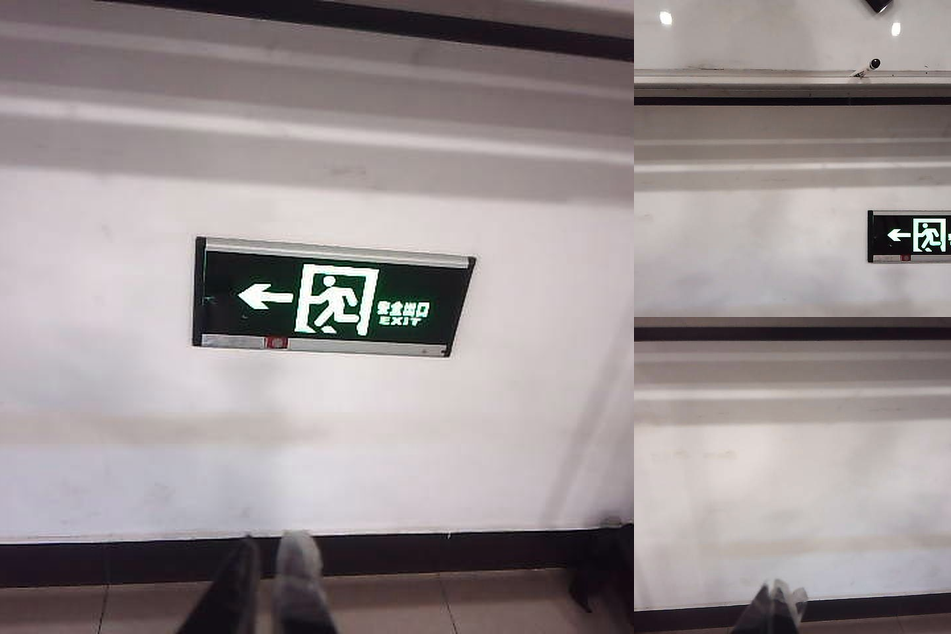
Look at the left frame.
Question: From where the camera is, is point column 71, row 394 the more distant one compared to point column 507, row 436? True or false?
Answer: false

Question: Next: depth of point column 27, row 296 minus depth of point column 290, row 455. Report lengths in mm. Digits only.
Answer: -137

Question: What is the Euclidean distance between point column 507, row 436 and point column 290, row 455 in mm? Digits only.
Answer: 243

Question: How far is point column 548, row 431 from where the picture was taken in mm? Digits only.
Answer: 672

